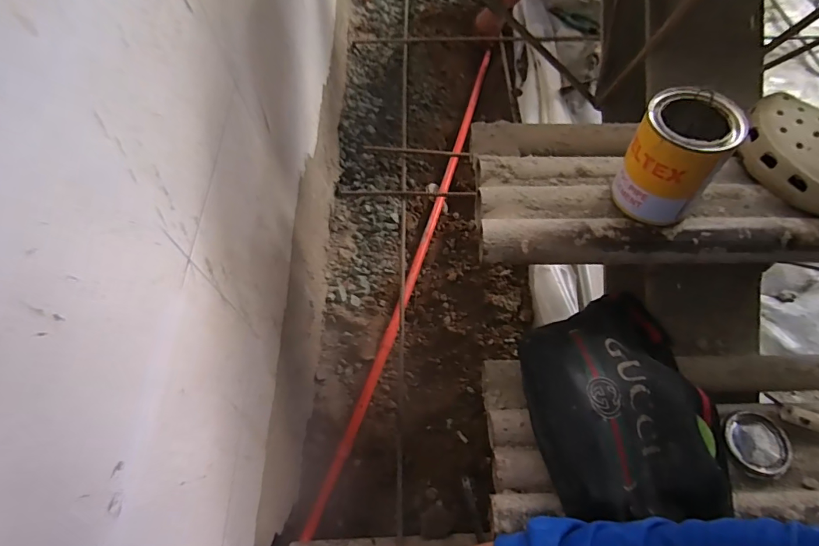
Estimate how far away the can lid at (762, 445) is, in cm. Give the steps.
Opposite edges: (725, 445), (791, 445)
True span ≈ 7.5 cm
Span in pixels = 791 - 725 = 66 px
Focal length ≈ 440 px
Distance = focal length × true span / span in pixels = 440 × 7.5 / 66 = 50.0 cm
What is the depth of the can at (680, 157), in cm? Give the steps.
Opposite edges: (721, 94), (625, 216)
True span ≈ 15.0 cm
Span in pixels = √((721 - 625)² + (216 - 94)²) = 155 px
Distance = focal length × true span / span in pixels = 440 × 15.0 / 155 = 42.6 cm
